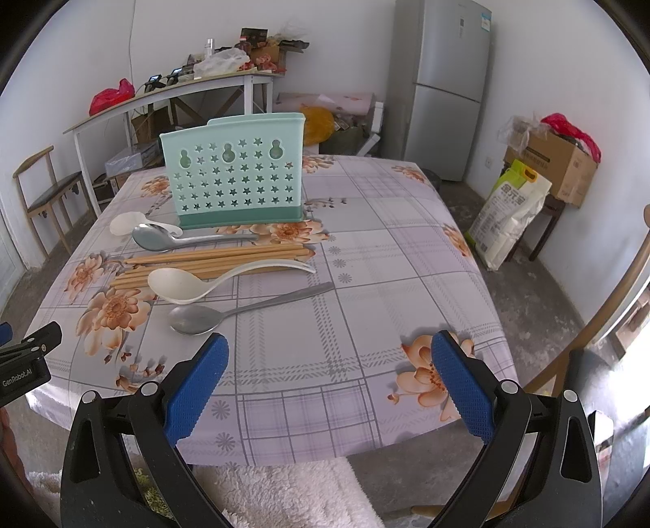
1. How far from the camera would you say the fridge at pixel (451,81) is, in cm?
130.6 centimetres
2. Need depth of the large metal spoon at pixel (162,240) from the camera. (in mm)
298 millimetres
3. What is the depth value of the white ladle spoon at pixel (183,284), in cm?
24.3 centimetres
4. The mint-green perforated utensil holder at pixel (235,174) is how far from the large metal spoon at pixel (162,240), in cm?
14.3 centimetres
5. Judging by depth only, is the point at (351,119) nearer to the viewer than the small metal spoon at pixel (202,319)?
no
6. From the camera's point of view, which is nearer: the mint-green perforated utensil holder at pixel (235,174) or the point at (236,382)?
the point at (236,382)
